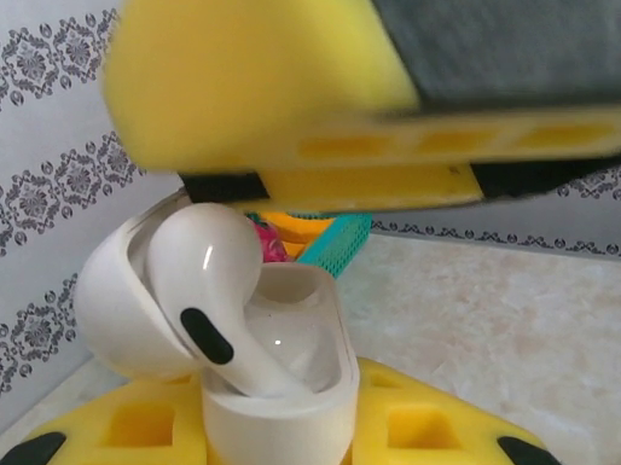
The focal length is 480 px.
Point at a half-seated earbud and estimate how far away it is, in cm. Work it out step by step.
Pixel: (203, 265)
Opposite edges: (186, 208), (249, 395)
Size in the image = √((249 − 186)² + (395 − 208)²) = 197 px
Real size ≈ 2.5 cm
Depth = focal length × real size ÷ size in the image = 480 × 2.5 ÷ 197 = 6.1 cm
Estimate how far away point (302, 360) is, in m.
0.07
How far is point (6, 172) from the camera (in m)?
0.48
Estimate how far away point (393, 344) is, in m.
0.49
